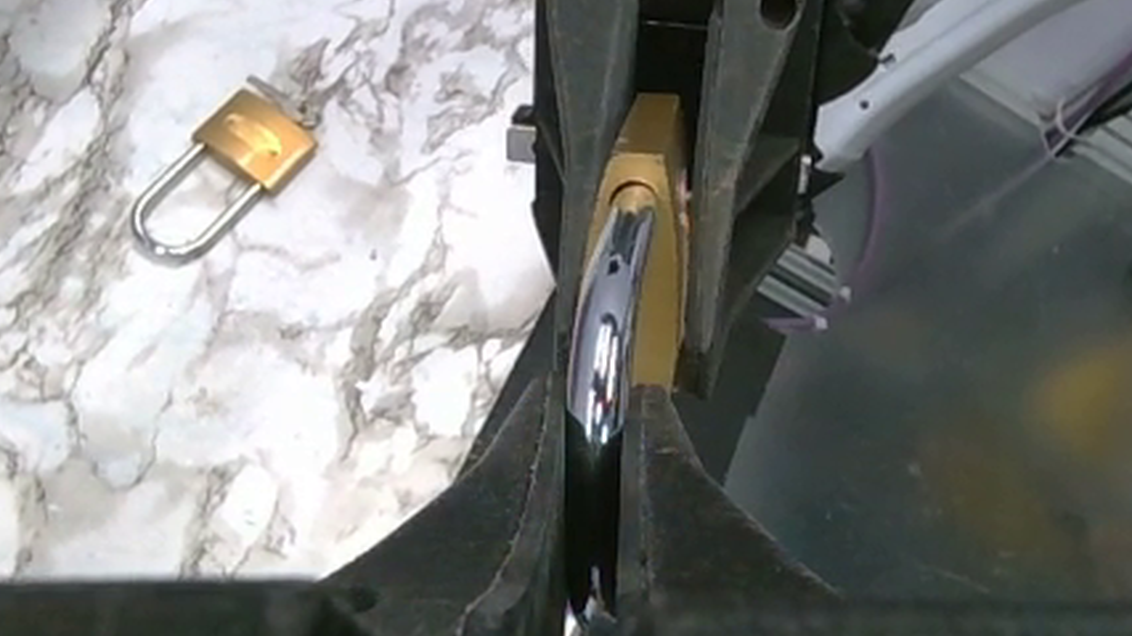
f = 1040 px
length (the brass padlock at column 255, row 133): 4.6 inches
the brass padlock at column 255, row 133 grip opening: 2.0 inches
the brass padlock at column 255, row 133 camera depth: 24.4 inches
